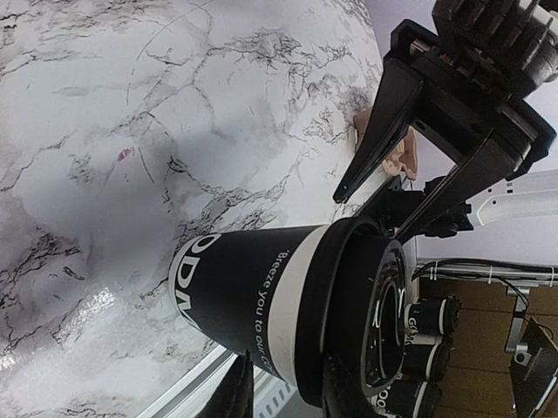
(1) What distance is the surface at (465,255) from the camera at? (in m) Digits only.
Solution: 0.63
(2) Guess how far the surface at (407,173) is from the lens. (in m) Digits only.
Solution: 0.44
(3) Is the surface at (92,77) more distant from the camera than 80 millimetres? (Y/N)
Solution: Y.
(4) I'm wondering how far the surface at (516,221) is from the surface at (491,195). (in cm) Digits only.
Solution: 31
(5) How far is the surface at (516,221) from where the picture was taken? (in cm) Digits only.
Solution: 52
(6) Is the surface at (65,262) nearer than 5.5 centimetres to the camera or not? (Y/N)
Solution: N.
